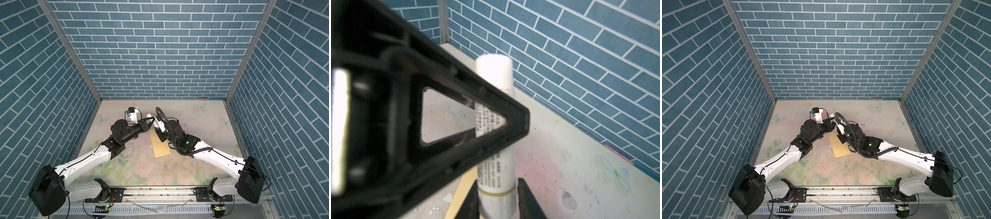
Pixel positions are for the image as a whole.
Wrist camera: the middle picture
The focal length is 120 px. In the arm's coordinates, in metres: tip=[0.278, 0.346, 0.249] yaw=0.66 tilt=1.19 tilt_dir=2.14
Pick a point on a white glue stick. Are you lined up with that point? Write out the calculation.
White glue stick: at (495, 75)
Going straight down, the gripper lands at: (496, 185)
Offset right in the image ≈ -0.015 m
Offset up in the image ≈ 0.037 m
Image right, in the arm's axes = (cos(yaw), sin(yaw)) = (cos(0.66), sin(0.66)) = (0.790, 0.613)
Image up, in the arm's axes = (-sin(yaw), cos(yaw)) = (-0.613, 0.790)
Move = offset right × image right + offset up × image up = -0.015 × (0.790, 0.613) + 0.037 × (-0.613, 0.790) = (-0.035, 0.020) m
Goal = tip + move = (0.278, 0.346) + (-0.035, 0.020) = (0.243, 0.366) m
Distance to move = √((-0.035)² + 0.020²) = 0.040 m
Lined up (within 0.02 m)? 0.040 ≥ 0.02, so no
